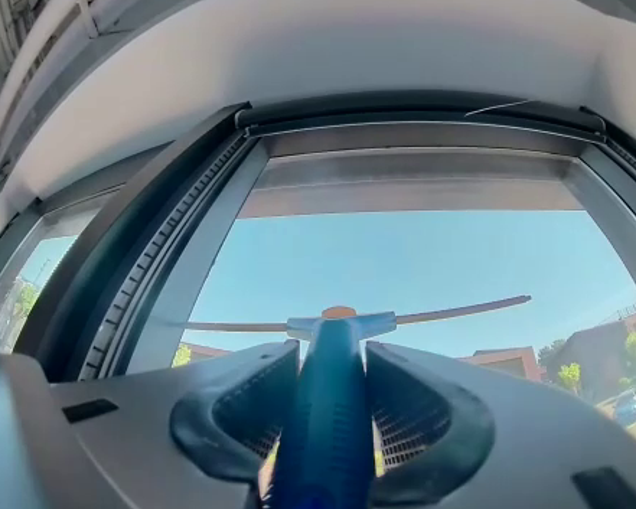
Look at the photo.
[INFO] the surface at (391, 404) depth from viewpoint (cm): 8.3
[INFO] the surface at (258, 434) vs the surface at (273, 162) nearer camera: surface at (258, 434)
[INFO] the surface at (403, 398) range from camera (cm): 7.6
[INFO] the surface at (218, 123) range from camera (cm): 32.7
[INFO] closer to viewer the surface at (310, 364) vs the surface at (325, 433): surface at (325, 433)
